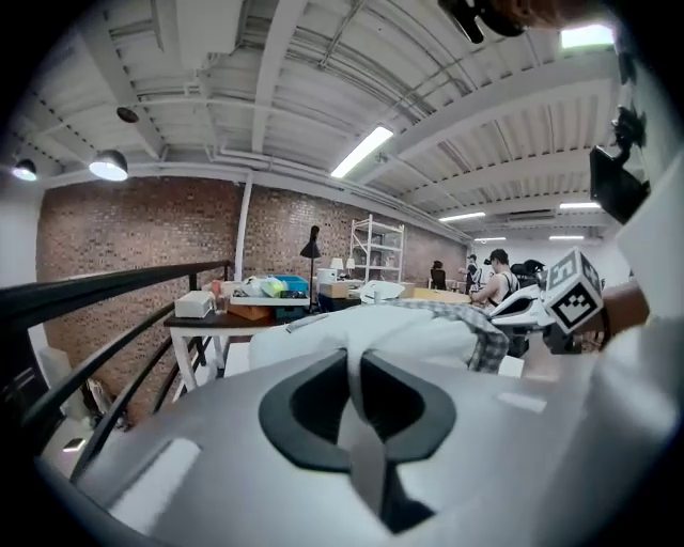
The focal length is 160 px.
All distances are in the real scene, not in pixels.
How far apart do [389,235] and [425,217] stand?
1.32m

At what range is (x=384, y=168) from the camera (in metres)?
2.29

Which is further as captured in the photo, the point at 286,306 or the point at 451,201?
the point at 451,201

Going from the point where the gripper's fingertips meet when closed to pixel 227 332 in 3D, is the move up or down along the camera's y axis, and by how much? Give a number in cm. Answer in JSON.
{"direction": "down", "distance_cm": 23.2}

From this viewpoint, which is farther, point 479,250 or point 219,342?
point 479,250

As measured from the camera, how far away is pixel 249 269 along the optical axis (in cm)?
253.2

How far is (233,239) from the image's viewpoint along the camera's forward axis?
2.39m

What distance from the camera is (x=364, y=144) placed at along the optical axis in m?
1.51

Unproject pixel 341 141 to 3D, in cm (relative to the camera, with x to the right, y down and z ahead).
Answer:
(-7.6, -203.2, 215.2)

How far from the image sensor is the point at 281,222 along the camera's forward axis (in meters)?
2.76

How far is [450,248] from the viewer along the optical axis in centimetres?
564.0

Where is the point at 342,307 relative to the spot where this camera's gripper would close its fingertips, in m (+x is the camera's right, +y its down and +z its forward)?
(-0.030, 0.159, 0.817)

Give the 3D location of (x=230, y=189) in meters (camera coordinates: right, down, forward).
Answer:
(-2.003, -1.403, 2.280)

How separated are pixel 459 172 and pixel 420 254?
104.08 inches

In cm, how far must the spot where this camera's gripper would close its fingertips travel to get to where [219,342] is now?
163.6

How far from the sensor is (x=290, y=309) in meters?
0.78

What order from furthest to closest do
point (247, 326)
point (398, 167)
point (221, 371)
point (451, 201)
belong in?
point (451, 201) → point (398, 167) → point (221, 371) → point (247, 326)

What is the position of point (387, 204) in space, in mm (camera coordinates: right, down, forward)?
(1010, -1628, 3759)

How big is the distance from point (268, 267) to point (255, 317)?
7.289ft

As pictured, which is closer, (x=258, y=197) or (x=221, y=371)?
(x=221, y=371)

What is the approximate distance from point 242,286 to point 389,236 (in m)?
3.74

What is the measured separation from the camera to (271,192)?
2.63 metres

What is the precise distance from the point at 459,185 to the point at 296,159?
3.23 m

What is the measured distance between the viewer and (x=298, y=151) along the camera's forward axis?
7.779 feet

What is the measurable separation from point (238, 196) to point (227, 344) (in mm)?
2360

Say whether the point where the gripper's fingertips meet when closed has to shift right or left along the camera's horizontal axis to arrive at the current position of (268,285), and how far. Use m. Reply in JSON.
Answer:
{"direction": "left", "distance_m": 0.408}

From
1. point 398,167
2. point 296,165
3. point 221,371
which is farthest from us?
point 398,167
